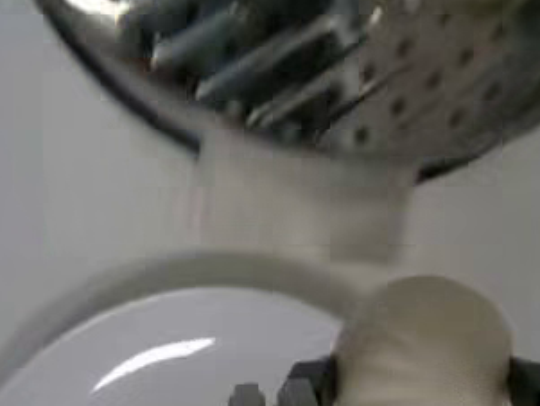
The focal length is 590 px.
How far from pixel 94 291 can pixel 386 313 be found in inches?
10.48

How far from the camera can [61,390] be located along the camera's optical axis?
0.407 meters

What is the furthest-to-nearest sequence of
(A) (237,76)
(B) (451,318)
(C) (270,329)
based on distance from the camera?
(C) (270,329) → (A) (237,76) → (B) (451,318)

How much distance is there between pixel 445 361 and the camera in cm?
21.5

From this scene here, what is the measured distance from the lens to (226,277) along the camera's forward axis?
448mm

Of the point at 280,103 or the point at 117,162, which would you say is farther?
the point at 117,162

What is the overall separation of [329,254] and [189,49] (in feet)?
0.638

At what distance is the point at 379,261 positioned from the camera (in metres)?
0.453

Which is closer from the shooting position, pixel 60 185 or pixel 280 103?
pixel 280 103

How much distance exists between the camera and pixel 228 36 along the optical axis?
1.075ft

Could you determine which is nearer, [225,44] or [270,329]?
[225,44]

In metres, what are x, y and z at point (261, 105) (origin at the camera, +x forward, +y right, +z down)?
(0.326, -0.003, -0.052)

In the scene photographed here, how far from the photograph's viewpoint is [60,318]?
1.422 feet

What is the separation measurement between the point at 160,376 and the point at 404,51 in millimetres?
267

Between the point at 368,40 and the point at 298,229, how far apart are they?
0.168m

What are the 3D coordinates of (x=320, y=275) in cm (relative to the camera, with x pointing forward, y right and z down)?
(45.4, 4.0, 5.6)

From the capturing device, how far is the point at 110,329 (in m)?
0.408

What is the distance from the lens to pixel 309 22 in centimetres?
33.3

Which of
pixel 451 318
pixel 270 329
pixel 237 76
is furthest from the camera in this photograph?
pixel 270 329

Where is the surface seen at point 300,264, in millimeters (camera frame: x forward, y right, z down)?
(454, 25, 48)

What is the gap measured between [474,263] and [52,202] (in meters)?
0.322

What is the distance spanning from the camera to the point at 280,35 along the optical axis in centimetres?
33.1

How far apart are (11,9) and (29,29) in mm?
17
